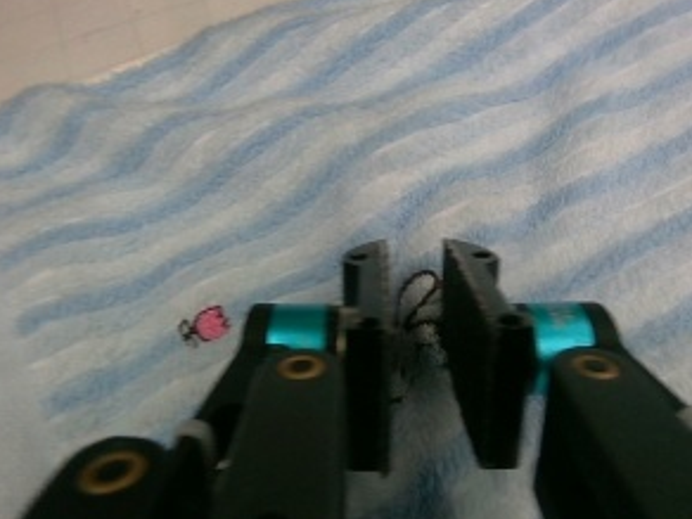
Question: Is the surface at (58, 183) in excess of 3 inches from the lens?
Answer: Yes.

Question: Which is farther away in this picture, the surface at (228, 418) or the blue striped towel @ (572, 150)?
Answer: The blue striped towel @ (572, 150).

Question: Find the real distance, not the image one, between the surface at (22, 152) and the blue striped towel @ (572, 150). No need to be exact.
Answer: Around 6 inches.

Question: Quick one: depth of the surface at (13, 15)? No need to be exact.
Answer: Around 7 inches.

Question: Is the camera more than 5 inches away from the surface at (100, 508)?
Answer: No.

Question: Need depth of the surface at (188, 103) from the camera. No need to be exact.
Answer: Around 6 inches.

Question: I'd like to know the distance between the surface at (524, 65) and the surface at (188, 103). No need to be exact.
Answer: Around 4 inches.

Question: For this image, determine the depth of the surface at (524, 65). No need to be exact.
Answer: Around 6 inches.

